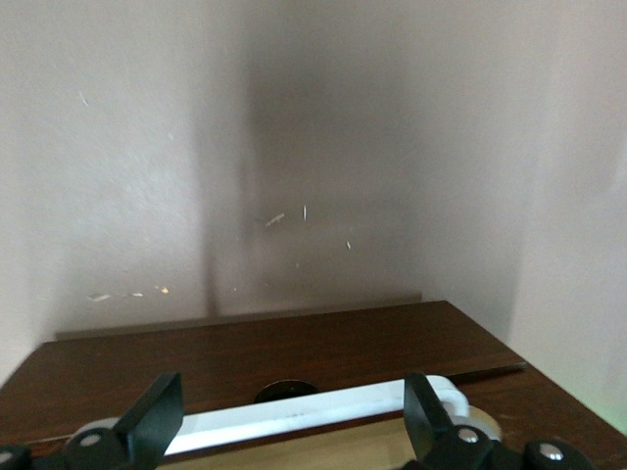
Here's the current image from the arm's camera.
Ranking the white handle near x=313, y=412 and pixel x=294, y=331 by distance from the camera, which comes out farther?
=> pixel x=294, y=331
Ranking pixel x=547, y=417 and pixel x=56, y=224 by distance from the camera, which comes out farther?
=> pixel x=56, y=224
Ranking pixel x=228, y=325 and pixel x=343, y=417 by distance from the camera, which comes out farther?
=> pixel x=228, y=325
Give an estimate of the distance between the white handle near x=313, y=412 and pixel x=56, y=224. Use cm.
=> 21.7 centimeters
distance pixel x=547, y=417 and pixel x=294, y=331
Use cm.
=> 16.7 centimeters
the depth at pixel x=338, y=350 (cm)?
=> 26.4 centimeters
